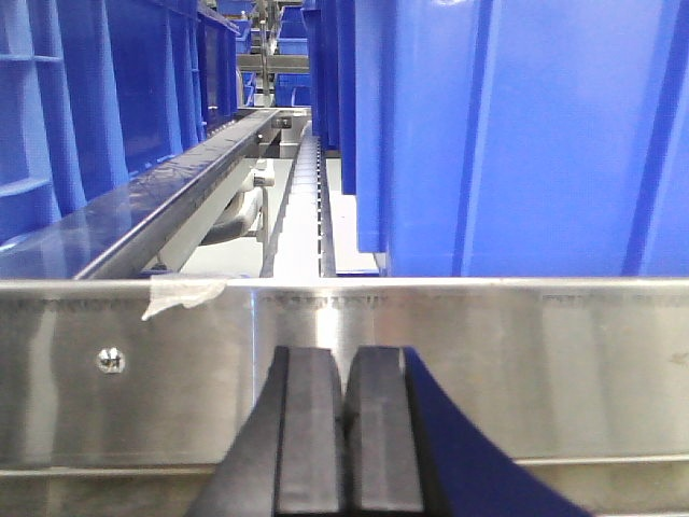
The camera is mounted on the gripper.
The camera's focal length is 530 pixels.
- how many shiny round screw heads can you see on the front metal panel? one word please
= one
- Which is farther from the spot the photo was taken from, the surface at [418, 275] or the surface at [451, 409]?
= surface at [418, 275]
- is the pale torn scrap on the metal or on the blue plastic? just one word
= metal
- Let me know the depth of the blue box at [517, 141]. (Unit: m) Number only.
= 0.191
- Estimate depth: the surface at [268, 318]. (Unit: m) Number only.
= 0.191
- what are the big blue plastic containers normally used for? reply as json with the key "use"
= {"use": "holding and storing items"}
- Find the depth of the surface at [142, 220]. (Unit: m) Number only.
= 0.289
